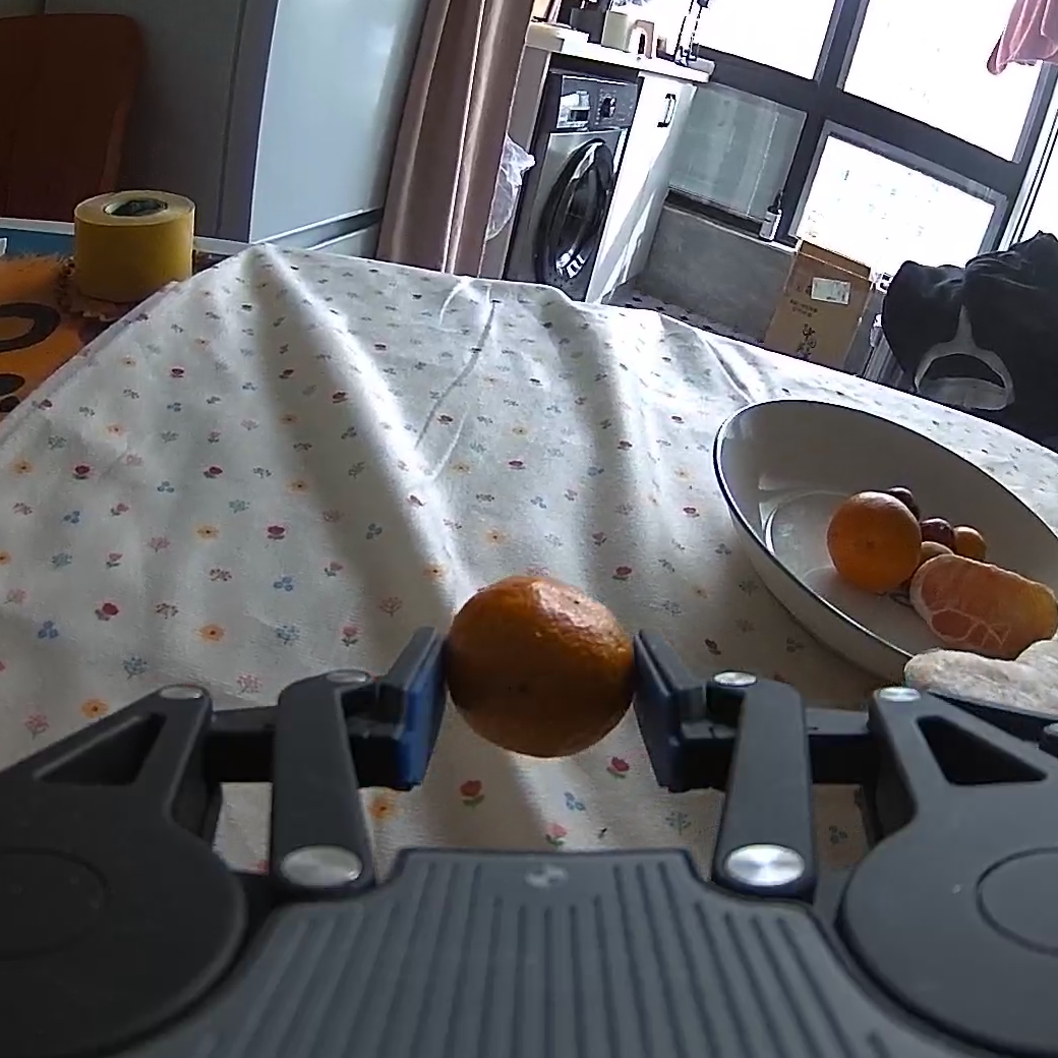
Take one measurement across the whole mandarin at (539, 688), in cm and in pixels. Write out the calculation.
Actual size ≈ 3.4 cm
Endpoints: (538, 758), (543, 577)
Apparent size = √((543 − 538)² + (758 − 577)²) = 181 px
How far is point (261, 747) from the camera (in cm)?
9.0
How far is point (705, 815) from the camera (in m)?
0.208
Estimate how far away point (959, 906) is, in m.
0.049
